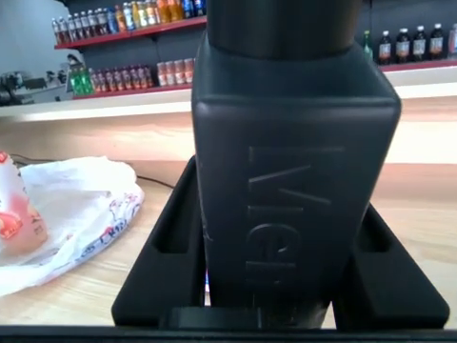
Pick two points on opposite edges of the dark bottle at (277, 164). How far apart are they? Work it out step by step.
Actual size ≈ 3.4 cm
Endpoints: (197, 164), (382, 164)
Size in pixels = 382 - 197 = 185 px
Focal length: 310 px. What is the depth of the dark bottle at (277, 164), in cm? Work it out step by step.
Distance from the camera = focal length · actual size / size in pixels = 310 · 3.4 / 185 = 5.7 cm
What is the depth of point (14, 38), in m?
3.902
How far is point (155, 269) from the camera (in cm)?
7.5
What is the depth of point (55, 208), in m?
0.640
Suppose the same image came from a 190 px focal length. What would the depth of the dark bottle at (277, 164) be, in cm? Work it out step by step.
Distance from the camera = focal length · actual size / size in pixels = 190 · 3.4 / 185 = 3.5 cm
